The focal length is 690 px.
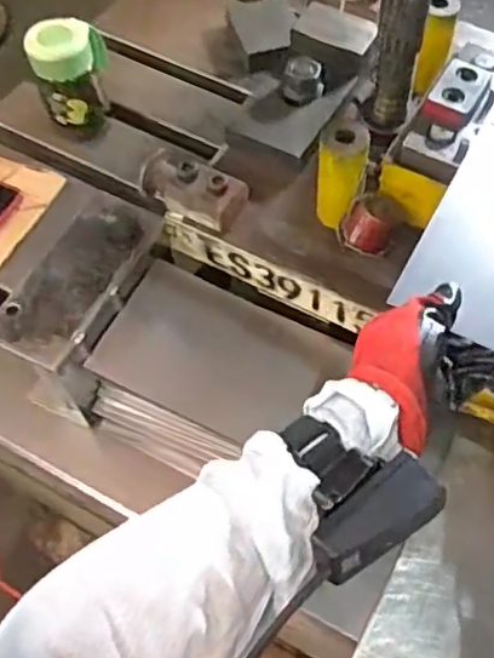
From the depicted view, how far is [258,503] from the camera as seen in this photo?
35.0cm

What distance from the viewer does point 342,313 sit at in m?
0.603

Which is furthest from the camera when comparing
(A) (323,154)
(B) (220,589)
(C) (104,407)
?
(C) (104,407)

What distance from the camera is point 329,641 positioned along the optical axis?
582mm

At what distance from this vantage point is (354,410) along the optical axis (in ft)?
1.245

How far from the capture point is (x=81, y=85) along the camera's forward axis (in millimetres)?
823

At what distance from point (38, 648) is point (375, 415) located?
189 mm

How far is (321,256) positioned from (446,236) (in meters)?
0.147

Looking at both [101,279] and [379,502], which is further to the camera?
[101,279]

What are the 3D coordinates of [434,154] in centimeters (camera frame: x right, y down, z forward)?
(15.4, -14.3, 54.3)

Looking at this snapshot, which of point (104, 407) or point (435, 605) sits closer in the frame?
point (435, 605)

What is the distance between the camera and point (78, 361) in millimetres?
597

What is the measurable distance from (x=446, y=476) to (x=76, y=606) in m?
0.415

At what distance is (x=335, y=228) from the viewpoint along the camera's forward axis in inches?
23.64

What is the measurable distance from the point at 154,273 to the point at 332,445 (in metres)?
0.323

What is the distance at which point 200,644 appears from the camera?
329 millimetres

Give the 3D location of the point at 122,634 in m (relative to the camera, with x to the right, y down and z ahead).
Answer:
(-0.050, 0.130, 0.313)

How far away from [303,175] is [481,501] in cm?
34.4

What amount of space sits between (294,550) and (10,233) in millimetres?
575

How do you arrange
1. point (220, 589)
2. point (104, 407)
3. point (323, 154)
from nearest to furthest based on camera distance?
point (220, 589)
point (323, 154)
point (104, 407)

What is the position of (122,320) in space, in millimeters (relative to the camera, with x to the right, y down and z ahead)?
(-102, -9, 621)

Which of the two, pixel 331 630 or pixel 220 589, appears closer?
pixel 220 589

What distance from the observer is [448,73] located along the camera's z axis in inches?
22.52
